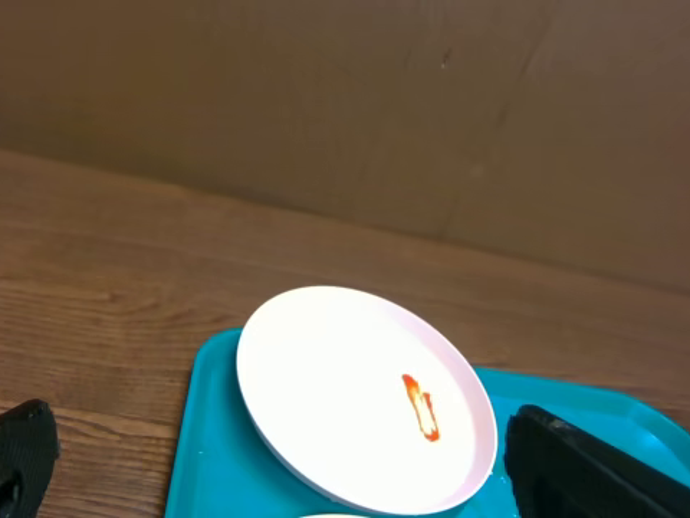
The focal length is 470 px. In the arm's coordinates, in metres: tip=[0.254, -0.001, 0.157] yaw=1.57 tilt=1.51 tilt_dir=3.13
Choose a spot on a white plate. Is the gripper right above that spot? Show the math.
White plate: pixel (332, 344)
Spot straight below the gripper: below the picture
Offset right in the picture ≈ 0.081 m
Offset up in the picture ≈ 0.225 m
Picture right, in the arm's axes = (cos(yaw), sin(yaw)) = (cos(1.57), sin(1.57)) = (0.001, 1.000)
Picture up, in the arm's axes = (-sin(yaw), cos(yaw)) = (-1.000, 0.001)
Move = offset right × picture right + offset up × picture up = 0.081 × (0.001, 1.000) + 0.225 × (-1.000, 0.001) = (-0.225, 0.081) m
New position = tip + move = (0.254, -0.001) + (-0.225, 0.081) = (0.029, 0.080) m
Length of the move = √((-0.225)² + 0.081²) = 0.239 m
Lined up (within 0.02 m)? 0.239 ≥ 0.02, so no
